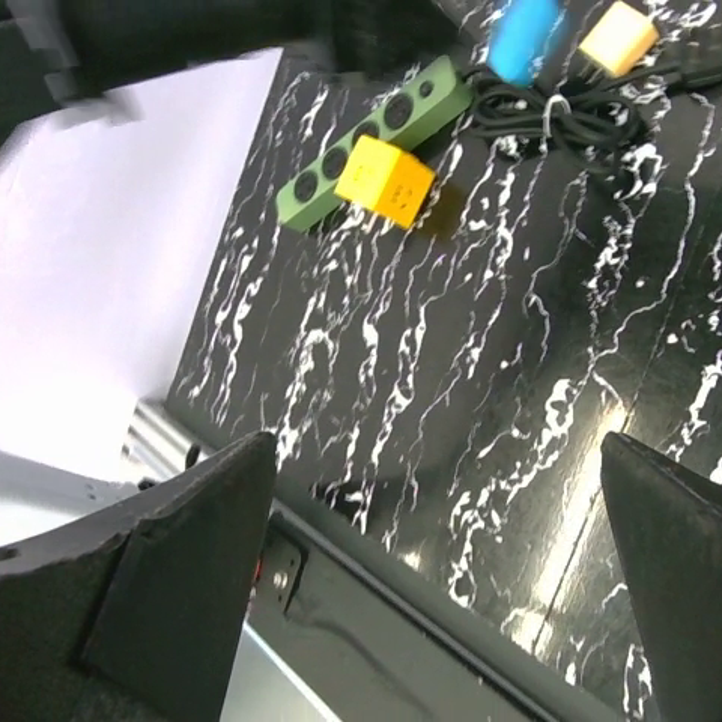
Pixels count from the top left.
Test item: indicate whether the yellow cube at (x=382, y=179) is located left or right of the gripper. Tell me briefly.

From what I can see, left.

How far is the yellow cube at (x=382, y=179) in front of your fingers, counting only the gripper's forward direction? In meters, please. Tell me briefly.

0.389m along the approach axis.

